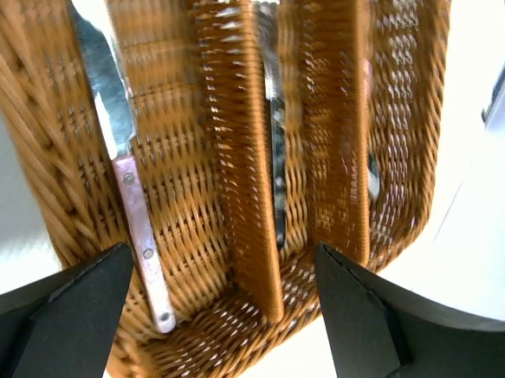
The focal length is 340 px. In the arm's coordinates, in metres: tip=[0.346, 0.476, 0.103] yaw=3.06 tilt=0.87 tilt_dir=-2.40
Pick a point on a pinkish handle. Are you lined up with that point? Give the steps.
Pinkish handle: pixel (131, 190)
Where the gripper would land, going straight down: (150, 212)
Gap right in the picture: about -0.013 m
Gap up in the picture: about 0.017 m
Picture right, in the arm's axes = (cos(yaw), sin(yaw)) = (cos(3.06), sin(3.06)) = (-0.997, 0.082)
Picture up, in the arm's axes = (-sin(yaw), cos(yaw)) = (-0.082, -0.997)
Move = gap right * picture right + gap up * picture up = -0.013 * (-0.997, 0.082) + 0.017 * (-0.082, -0.997) = (0.012, -0.018) m
New position = tip + move = (0.346, 0.476) + (0.012, -0.018) = (0.358, 0.458) m
Distance to move = sqrt(0.012^2 + (-0.018)^2) = 0.022 m
Lined up (within 0.02 m)? 0.022 >= 0.02, so no
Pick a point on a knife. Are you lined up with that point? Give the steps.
Knife: pixel (94, 32)
Where the gripper would land, going straight down: (150, 212)
Gap right in the picture: about -0.023 m
Gap up in the picture: about 0.095 m
Picture right, in the arm's axes = (cos(yaw), sin(yaw)) = (cos(3.06), sin(3.06)) = (-0.997, 0.082)
Picture up, in the arm's axes = (-sin(yaw), cos(yaw)) = (-0.082, -0.997)
Move = gap right * picture right + gap up * picture up = -0.023 * (-0.997, 0.082) + 0.095 * (-0.082, -0.997) = (0.015, -0.097) m
New position = tip + move = (0.346, 0.476) + (0.015, -0.097) = (0.361, 0.379) m
Distance to move = sqrt(0.015^2 + (-0.097)^2) = 0.098 m
Lined up (within 0.02 m)? 0.098 >= 0.02, so no
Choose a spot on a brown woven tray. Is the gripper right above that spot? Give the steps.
Brown woven tray: pixel (210, 208)
Where the gripper would land, going straight down: (150, 212)
Gap right in the picture: about 0.042 m
Gap up in the picture: about -0.004 m
Picture right, in the arm's axes = (cos(yaw), sin(yaw)) = (cos(3.06), sin(3.06)) = (-0.997, 0.082)
Picture up, in the arm's axes = (-sin(yaw), cos(yaw)) = (-0.082, -0.997)
Move = gap right * picture right + gap up * picture up = 0.042 * (-0.997, 0.082) + (-0.004) * (-0.082, -0.997) = (-0.042, 0.007) m
New position = tip + move = (0.346, 0.476) + (-0.042, 0.007) = (0.304, 0.483) m
Distance to move = sqrt((-0.042)^2 + 0.007^2) = 0.043 m
Lined up (within 0.02 m)? 0.043 >= 0.02, so no
